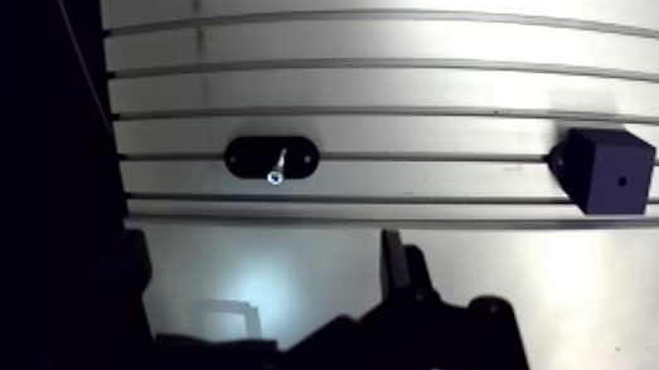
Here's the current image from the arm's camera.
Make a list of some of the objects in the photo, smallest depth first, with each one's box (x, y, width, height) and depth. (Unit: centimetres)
1. dark blue box: [549, 128, 107, 87], 43.0 cm
2. small metal peg: [267, 149, 20, 37], 47.4 cm
3. black oval plate: [224, 137, 96, 43], 51.0 cm

